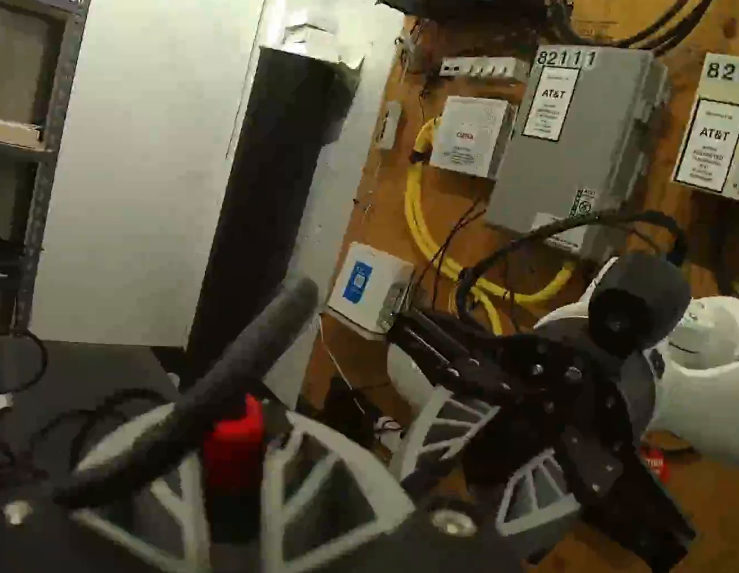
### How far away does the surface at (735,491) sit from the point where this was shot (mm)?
911

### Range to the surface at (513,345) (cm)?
24.6

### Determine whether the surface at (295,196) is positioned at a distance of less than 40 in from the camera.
No

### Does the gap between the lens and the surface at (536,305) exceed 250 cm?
No

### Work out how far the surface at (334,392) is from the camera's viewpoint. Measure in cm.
161.7

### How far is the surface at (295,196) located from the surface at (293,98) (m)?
0.310

